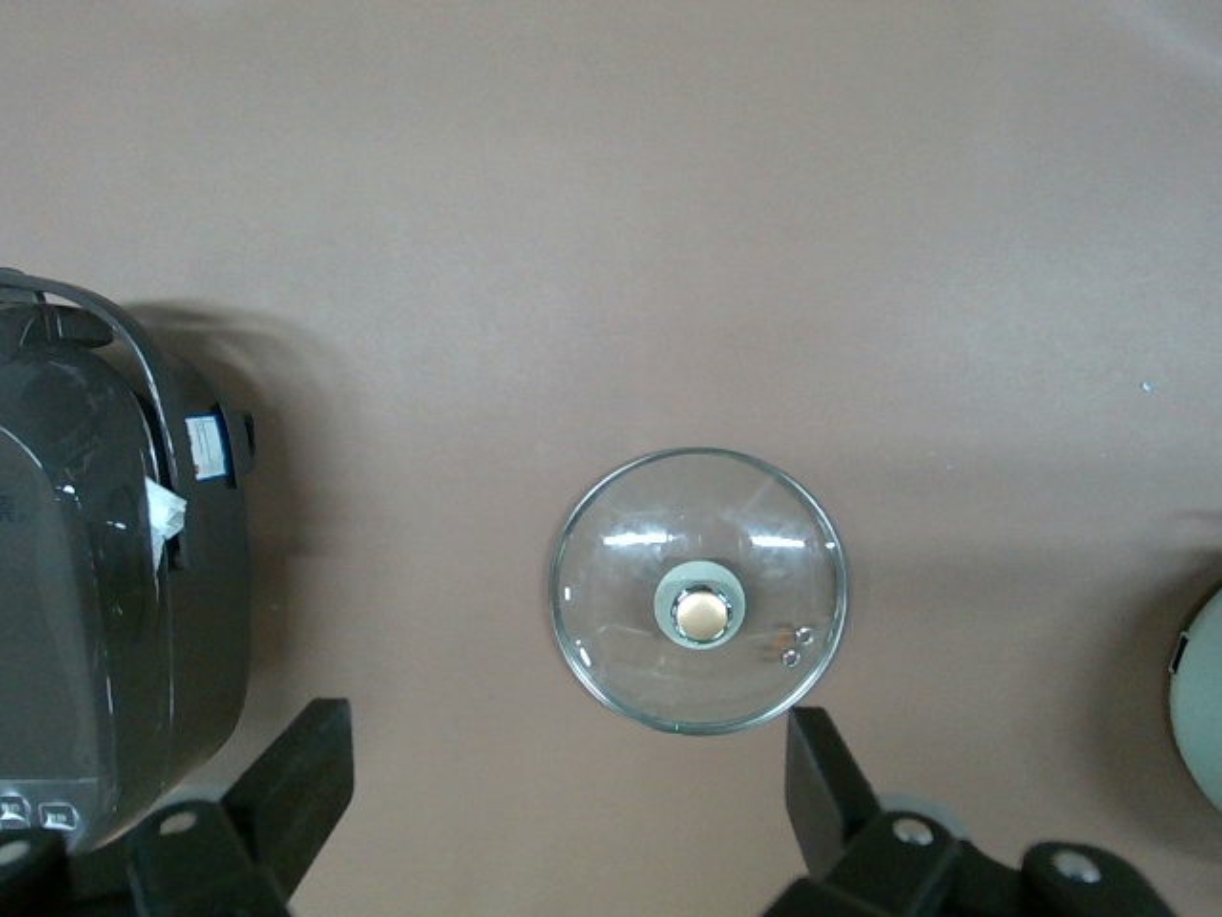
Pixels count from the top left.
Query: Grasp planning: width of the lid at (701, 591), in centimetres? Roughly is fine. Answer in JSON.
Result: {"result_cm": 24}
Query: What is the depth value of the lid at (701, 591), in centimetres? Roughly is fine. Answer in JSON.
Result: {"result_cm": 56}
